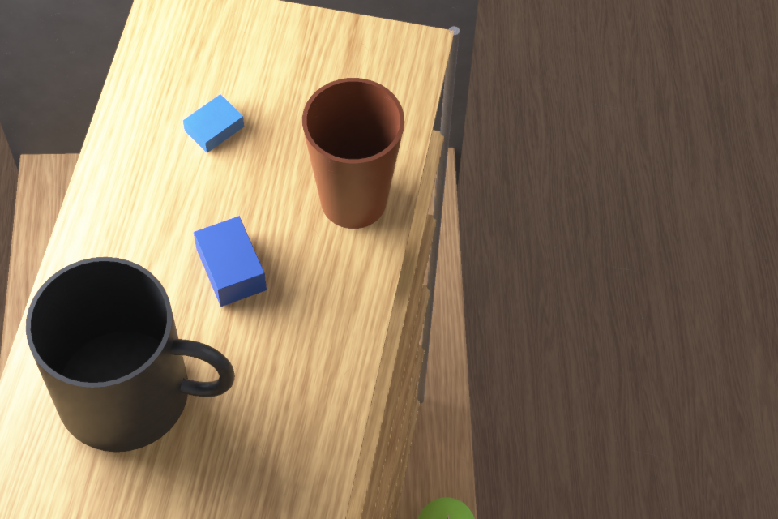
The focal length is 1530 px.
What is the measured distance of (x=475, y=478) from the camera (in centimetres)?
275.4

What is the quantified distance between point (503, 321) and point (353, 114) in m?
1.880

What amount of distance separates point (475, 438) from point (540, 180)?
570 mm

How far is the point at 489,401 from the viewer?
111.26 inches

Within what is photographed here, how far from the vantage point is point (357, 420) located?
1.020m

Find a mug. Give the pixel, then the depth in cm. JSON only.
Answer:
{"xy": [111, 341], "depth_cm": 104.0}

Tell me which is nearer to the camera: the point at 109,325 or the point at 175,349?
the point at 175,349

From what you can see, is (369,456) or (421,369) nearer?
(369,456)

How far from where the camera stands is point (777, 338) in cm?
289.9

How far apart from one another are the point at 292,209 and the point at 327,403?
153mm

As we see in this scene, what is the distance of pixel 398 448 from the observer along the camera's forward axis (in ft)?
5.295

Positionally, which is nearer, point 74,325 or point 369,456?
point 74,325

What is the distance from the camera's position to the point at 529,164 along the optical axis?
3.075 metres

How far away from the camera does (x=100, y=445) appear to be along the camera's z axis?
39.33 inches

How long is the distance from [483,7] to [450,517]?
5.884 feet

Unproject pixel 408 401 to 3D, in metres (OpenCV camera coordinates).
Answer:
(0.021, 0.151, 1.640)

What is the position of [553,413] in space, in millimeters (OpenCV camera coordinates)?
(303, 284, 2817)

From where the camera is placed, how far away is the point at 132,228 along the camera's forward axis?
1.087 meters
